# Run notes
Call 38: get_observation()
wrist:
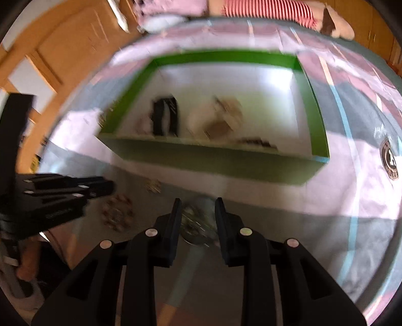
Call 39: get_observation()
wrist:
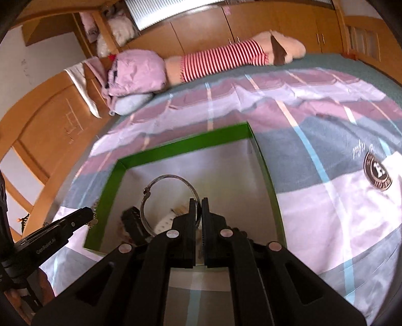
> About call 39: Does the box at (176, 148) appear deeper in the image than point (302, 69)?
no
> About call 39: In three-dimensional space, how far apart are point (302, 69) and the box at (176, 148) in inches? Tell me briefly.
29.2 inches
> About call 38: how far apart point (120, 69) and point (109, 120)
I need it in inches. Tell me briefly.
Around 15.8 inches, point to point.
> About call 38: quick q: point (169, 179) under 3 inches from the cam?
no
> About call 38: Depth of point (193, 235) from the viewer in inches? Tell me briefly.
Depth: 6.6 inches.
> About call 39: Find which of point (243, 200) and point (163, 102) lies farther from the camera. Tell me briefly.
Point (163, 102), I'd say.
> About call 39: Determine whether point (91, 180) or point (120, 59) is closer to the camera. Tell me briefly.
Point (91, 180) is the nearer one.
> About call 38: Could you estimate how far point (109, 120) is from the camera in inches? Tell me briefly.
It's about 7.9 inches away.
